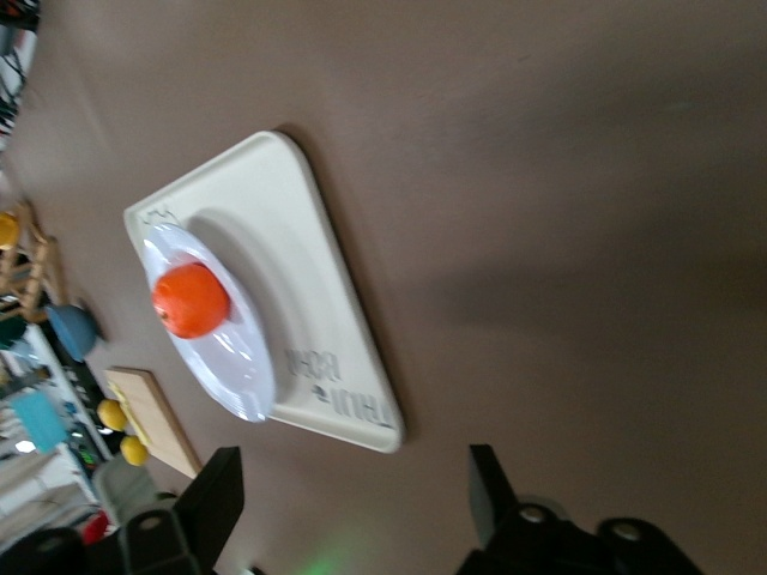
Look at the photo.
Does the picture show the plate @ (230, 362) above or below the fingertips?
above

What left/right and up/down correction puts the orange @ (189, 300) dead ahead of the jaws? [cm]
17 left and 2 up

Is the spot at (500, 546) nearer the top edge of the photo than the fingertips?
no

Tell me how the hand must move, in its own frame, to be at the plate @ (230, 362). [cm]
17 left, 7 down and 37 forward

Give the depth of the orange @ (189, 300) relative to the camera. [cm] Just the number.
44

